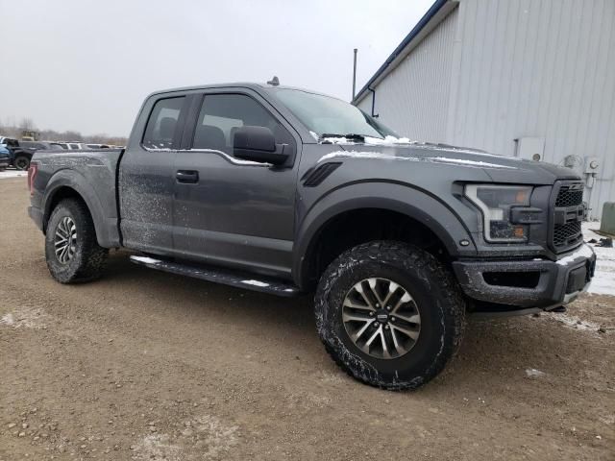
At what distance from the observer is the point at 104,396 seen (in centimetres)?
262

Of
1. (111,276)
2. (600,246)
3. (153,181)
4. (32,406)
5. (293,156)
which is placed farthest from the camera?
(600,246)

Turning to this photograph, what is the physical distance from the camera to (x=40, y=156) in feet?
17.0

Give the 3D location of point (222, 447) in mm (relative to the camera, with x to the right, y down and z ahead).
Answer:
(-415, 1056, 2205)

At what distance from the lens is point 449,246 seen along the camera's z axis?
257cm

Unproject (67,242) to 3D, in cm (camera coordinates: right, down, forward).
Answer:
(-253, 13, 477)

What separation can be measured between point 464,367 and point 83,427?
2433 millimetres

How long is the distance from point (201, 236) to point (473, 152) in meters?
2.17

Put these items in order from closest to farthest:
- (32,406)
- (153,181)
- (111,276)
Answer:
1. (32,406)
2. (153,181)
3. (111,276)

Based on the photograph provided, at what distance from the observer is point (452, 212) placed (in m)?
2.56

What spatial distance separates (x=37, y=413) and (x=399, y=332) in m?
2.06

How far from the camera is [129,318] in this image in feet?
12.9

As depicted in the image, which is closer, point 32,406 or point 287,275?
point 32,406

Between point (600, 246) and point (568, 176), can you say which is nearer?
point (568, 176)

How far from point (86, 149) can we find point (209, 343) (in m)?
2.79

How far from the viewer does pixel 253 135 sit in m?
3.03

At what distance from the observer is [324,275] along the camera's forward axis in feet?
9.84

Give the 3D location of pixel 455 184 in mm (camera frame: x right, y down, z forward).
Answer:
(846, -260, 2578)

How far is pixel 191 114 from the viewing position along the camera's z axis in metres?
3.99

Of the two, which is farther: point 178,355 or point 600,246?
point 600,246

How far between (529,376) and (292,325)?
6.10ft

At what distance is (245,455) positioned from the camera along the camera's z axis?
2148 mm

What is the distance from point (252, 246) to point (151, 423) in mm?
1420
